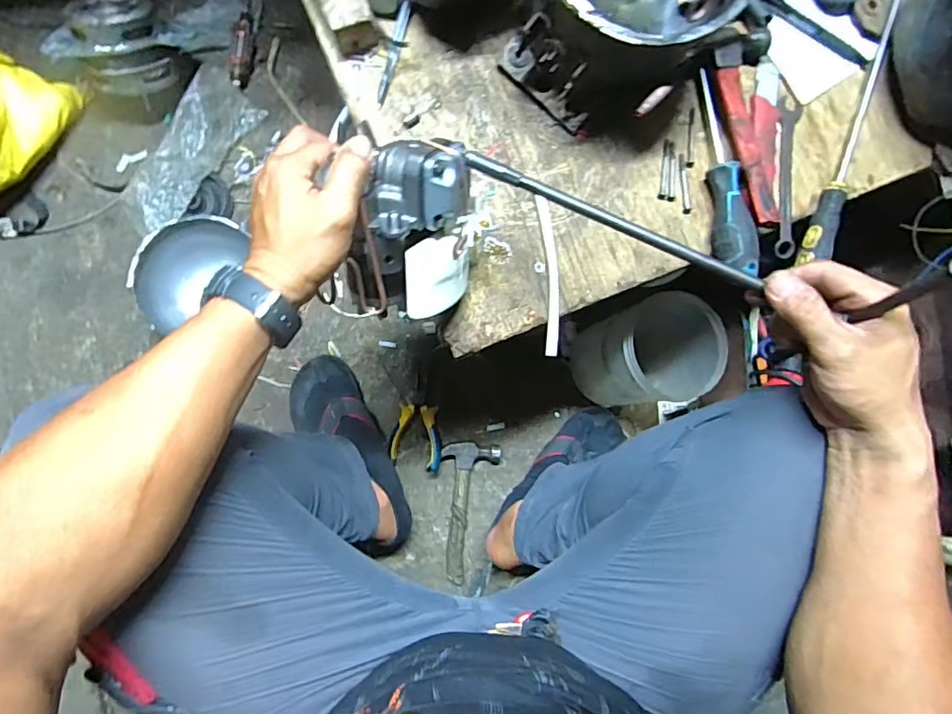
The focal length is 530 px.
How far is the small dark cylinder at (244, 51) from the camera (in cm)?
78.8
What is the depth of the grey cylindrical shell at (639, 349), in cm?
72.1
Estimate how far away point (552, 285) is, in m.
0.49
